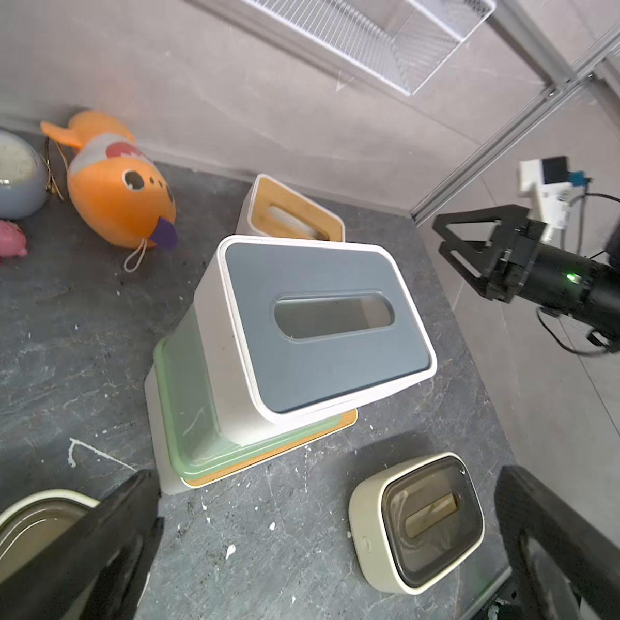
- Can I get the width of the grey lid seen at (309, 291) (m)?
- 0.111 metres
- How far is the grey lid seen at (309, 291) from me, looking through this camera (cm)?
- 25.7 centimetres
